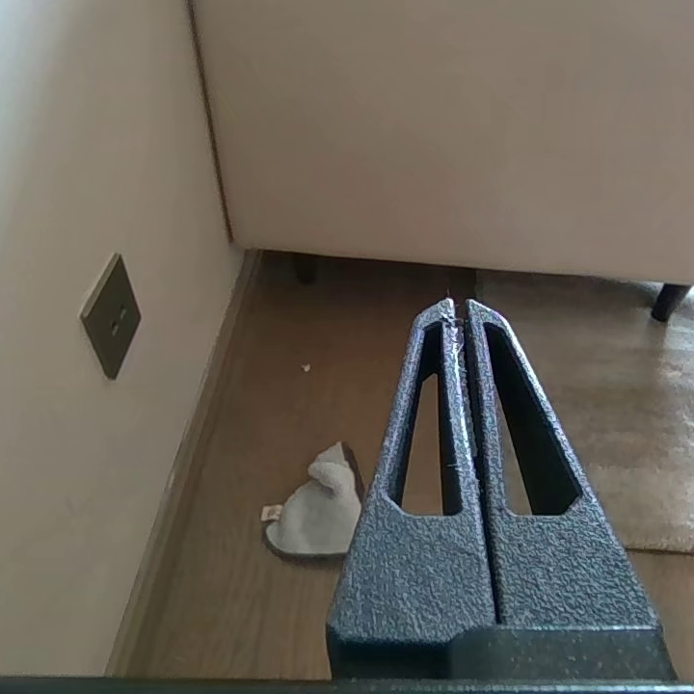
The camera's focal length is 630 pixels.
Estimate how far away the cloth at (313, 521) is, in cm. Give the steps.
Physical size: about 13.9 cm
Opposite edges: (279, 555), (359, 477)
Size in the image = sqrt((359 - 279)^2 + (555 - 477)^2) = 112 px
Depth = focal length * physical size / size in the image = 630 * 13.9 / 112 = 78.2 cm
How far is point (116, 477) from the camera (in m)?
0.61
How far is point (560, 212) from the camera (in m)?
0.89
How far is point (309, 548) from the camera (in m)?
0.79
